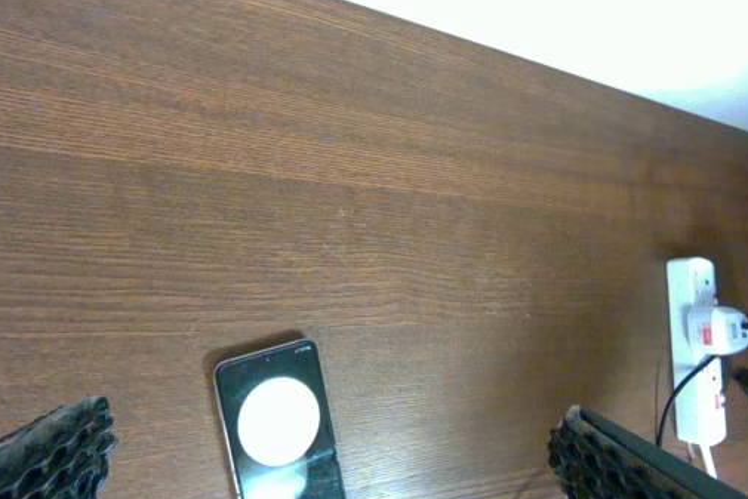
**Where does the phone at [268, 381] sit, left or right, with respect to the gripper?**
Pretty sure it's left.

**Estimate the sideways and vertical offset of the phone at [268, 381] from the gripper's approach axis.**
Go 4.8 cm left and 13.6 cm down.

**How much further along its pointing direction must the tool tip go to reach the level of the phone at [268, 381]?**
Close to 17.6 cm.

